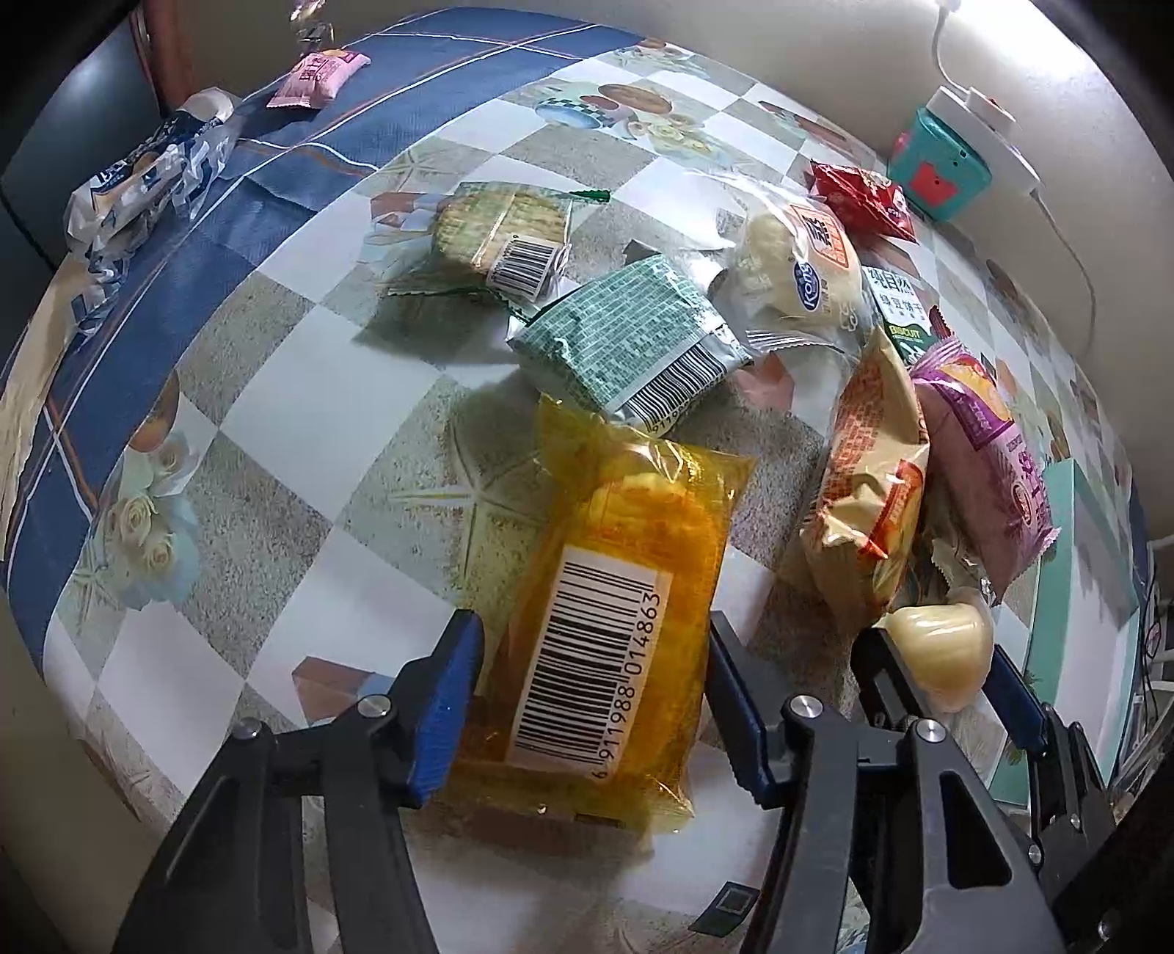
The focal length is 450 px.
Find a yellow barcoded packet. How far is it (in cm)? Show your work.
Location: (624, 588)
Edge pixels: (515, 602), (707, 648)
Size in the image = √((707 − 515)² + (648 − 602)²) = 197 px
Real size ≈ 4.4 cm
Distance = focal length × real size ÷ size in the image = 450 × 4.4 ÷ 197 = 10.1 cm
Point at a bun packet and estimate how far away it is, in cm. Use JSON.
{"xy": [800, 272], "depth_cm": 12.9}
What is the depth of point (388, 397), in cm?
13.6
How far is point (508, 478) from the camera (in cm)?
13.6
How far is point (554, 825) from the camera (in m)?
0.11
